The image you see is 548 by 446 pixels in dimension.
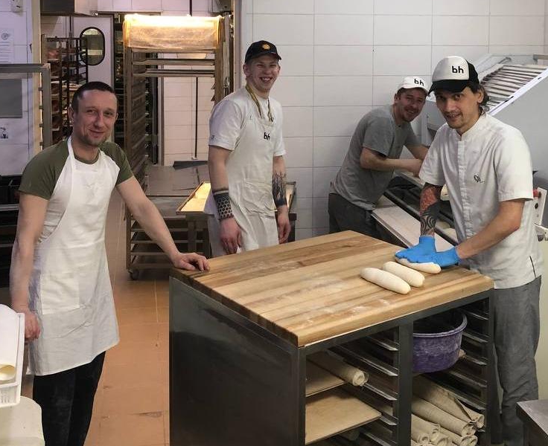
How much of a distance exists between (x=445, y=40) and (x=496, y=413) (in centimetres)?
306

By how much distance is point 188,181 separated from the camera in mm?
6999

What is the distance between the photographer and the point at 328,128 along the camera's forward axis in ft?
18.0

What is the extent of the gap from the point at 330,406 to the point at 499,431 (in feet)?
3.31

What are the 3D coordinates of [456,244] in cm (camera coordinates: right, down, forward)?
(80, 9, 370)

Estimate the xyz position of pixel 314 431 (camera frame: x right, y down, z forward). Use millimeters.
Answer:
(124, 637, 2563)

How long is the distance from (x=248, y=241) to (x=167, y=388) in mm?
925

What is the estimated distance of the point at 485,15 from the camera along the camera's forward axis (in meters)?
5.49

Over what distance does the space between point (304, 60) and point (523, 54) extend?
1345mm

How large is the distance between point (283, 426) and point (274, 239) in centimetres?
170

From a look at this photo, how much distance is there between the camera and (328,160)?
5.52 meters

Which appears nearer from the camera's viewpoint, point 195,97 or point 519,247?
point 519,247

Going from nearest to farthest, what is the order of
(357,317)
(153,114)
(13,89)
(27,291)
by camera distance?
(357,317), (27,291), (13,89), (153,114)

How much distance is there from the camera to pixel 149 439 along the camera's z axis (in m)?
3.70

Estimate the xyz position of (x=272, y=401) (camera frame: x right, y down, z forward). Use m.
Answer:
(-0.01, 0.52, 2.46)

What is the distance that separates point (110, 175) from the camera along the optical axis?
3028 mm

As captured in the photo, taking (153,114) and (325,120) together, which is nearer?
(325,120)

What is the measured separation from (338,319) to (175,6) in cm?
892

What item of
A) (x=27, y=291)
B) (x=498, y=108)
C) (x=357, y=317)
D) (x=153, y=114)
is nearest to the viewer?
(x=357, y=317)

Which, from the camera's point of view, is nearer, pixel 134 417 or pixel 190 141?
pixel 134 417

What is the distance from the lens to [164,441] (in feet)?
12.1

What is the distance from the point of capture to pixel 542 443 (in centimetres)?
197

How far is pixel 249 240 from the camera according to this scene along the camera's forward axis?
3958mm
